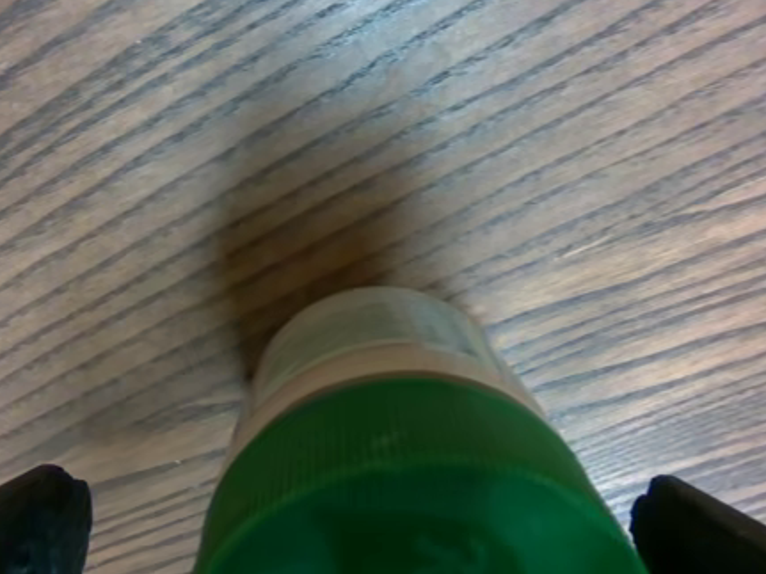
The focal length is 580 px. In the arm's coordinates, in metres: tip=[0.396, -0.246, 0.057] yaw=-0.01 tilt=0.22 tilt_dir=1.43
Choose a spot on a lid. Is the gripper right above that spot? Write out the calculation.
Lid: pixel (407, 493)
Spot straight below the gripper: (346, 370)
Error right in the image ≈ 0.006 m
Error up in the image ≈ 0.016 m, ignoring height (the point only appears below the landing spot because of the viewpoint)
Image right, in the arm's axes = (cos(yaw), sin(yaw)) = (cos(-0.01), sin(-0.01)) = (1.000, -0.010)
Image up, in the arm's axes = (-sin(yaw), cos(yaw)) = (0.010, 1.000)
Move = error right × image right + error up × image up = 0.006 × (1.000, -0.010) + 0.016 × (0.010, 1.000) = (0.006, 0.016) m
Target = tip + move = (0.396, -0.246) + (0.006, 0.016) = (0.402, -0.230) m
Length of the move = √(0.006² + 0.016²) = 0.017 m
Lined up (within 0.02 m)? 0.017 < 0.02, so yes
